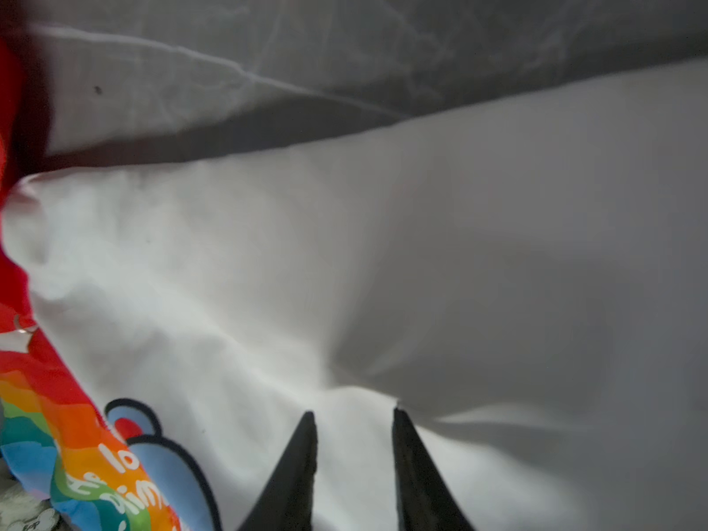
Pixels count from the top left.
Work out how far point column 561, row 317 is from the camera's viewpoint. 0.075 m.
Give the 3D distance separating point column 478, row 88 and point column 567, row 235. 0.036 m.
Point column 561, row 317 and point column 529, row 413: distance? 0.027 m.
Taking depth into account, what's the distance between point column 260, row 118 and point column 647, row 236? 0.097 m.
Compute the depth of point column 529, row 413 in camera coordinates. 0.084 m.
